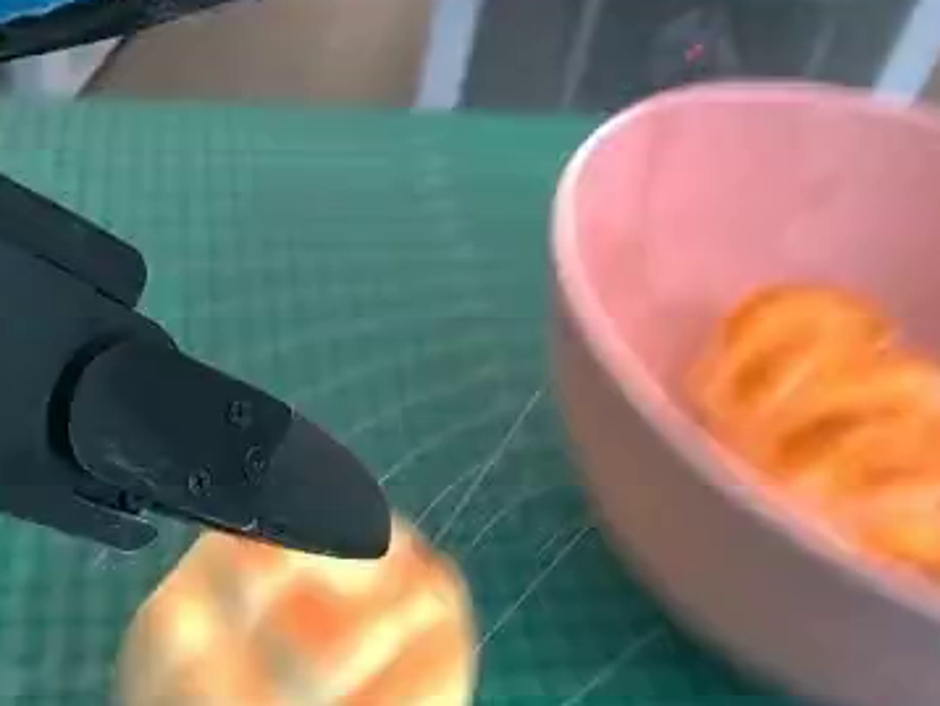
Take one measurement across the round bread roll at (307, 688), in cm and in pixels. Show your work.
Actual size ≈ 7.5 cm
Opposite edges: (116, 688), (473, 688)
Apparent size = 473 − 116 = 357 px
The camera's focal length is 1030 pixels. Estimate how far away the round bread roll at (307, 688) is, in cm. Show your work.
Distance from the camera = focal length × actual size ÷ apparent size = 1030 × 7.5 ÷ 357 = 21.6 cm
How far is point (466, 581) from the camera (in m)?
0.279
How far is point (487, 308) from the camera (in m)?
0.369
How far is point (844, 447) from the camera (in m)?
0.247
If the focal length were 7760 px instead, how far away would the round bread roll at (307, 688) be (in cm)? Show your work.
Distance from the camera = focal length × actual size ÷ apparent size = 7760 × 7.5 ÷ 357 = 163.0 cm
